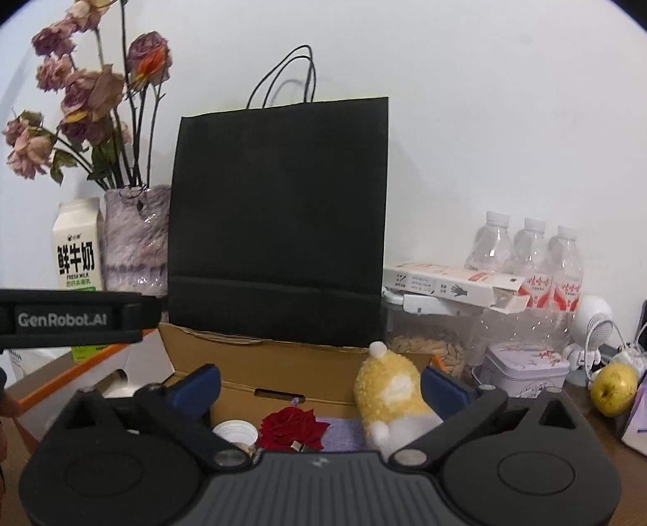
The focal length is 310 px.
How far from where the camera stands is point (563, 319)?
33.1 cm

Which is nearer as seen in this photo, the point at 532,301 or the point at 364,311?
the point at 364,311

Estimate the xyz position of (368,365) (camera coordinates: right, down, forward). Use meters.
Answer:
(0.033, 0.075, 0.218)

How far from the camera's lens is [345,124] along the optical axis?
0.28 metres

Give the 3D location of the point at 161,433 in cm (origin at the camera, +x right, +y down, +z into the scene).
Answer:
(-4.1, 4.2, 6.1)

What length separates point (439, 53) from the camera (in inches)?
13.87

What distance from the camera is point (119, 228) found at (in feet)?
1.07

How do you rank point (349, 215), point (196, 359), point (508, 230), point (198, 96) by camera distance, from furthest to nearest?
point (198, 96) > point (508, 230) > point (196, 359) > point (349, 215)

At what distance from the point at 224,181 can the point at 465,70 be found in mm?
371

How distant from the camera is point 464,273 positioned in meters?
0.31

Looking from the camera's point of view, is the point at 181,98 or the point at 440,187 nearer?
the point at 440,187

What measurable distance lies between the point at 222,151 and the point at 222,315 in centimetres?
18.6

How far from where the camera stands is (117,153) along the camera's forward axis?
31.6 cm

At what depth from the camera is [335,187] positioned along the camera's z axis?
0.29 m

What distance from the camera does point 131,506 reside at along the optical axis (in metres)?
0.03

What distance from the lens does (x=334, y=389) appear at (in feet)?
1.01

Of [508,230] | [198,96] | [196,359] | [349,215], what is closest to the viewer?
[349,215]

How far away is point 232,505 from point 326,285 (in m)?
0.27

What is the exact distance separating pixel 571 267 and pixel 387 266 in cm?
27.9

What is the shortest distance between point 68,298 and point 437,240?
40.2 cm

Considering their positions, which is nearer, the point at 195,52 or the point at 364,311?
the point at 364,311

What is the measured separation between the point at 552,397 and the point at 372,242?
0.23 metres

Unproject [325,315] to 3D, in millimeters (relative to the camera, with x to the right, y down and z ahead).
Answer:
(3, 53, 312)
